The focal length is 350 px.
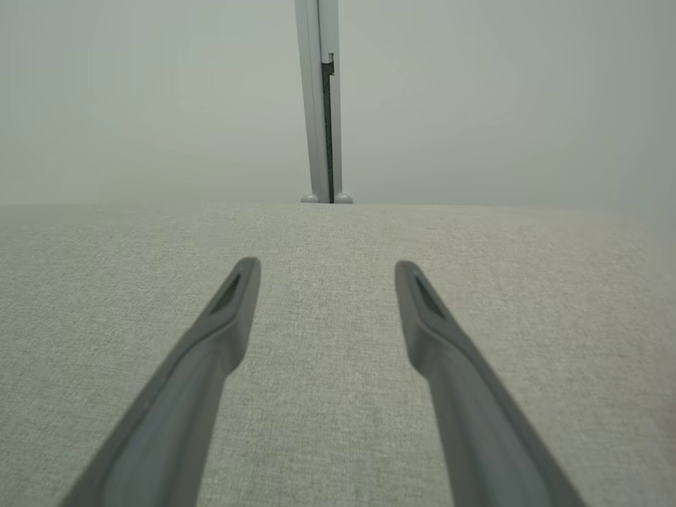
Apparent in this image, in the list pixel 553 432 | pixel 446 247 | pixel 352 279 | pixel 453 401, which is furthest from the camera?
pixel 446 247

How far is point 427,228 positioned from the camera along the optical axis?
0.348 m

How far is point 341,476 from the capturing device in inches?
6.39

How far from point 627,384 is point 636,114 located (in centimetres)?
56.7

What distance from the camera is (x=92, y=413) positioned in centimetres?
18.8

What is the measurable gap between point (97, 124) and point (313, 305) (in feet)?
2.325

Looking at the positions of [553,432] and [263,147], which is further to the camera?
[263,147]

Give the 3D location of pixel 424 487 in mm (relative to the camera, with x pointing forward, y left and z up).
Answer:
(158, -40, -108)

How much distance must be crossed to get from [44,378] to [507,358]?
290mm

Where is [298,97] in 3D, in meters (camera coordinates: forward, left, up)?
(0.614, 0.072, 0.283)

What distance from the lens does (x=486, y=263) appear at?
0.962 feet

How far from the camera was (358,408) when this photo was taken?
188mm

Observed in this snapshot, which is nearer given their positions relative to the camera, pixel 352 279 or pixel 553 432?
pixel 553 432

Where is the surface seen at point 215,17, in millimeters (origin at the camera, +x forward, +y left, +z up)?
(554, 205, 395)

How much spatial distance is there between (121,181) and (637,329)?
887mm

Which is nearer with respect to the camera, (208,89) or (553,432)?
(553,432)

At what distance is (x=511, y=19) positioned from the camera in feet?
1.681

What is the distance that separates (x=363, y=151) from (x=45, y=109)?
26.09 inches

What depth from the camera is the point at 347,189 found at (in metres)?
0.706

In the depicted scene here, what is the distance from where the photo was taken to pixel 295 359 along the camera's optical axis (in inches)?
8.44

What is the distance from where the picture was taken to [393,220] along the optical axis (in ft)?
1.204

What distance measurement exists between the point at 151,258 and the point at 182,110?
451mm

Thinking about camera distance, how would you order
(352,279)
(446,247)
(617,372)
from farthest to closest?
(446,247) > (352,279) > (617,372)
